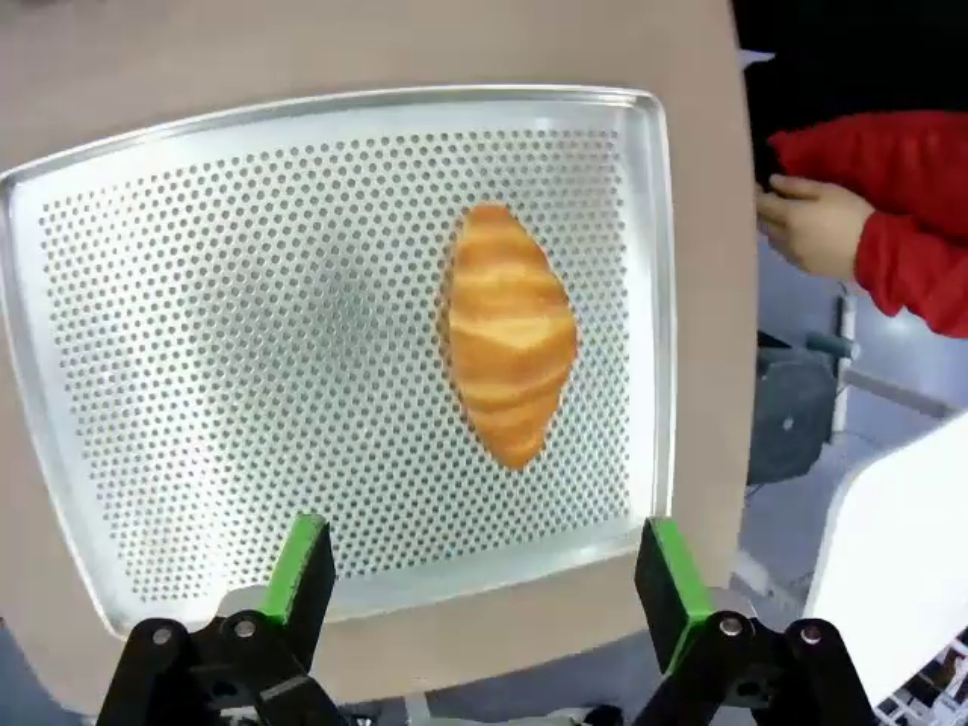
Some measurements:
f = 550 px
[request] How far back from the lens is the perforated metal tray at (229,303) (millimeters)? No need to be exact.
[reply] 272 millimetres
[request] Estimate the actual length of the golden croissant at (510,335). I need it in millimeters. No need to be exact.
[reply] 143 millimetres
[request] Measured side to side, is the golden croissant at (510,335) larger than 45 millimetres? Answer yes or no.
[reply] Yes
